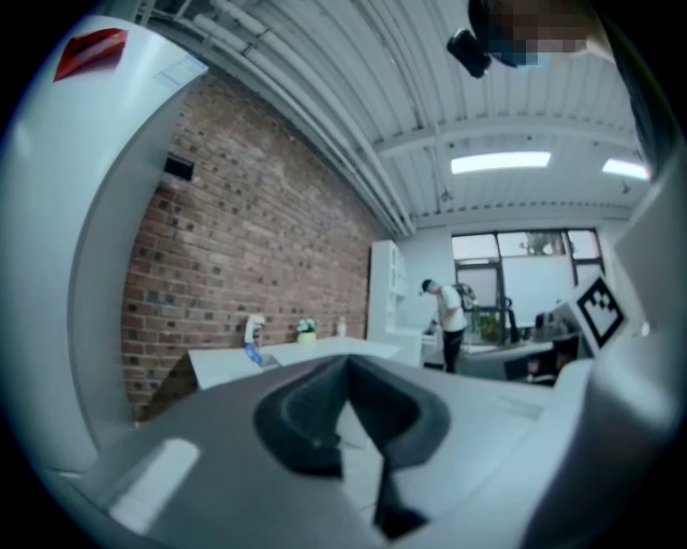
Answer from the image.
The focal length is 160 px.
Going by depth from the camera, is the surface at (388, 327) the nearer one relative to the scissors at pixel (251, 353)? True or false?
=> false
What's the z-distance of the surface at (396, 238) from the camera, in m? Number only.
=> 3.112
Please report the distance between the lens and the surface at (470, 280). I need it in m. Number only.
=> 2.521
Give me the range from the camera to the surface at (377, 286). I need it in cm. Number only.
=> 192.4
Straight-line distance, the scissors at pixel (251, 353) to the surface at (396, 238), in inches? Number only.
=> 123.6
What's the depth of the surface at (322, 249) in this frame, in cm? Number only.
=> 137.1
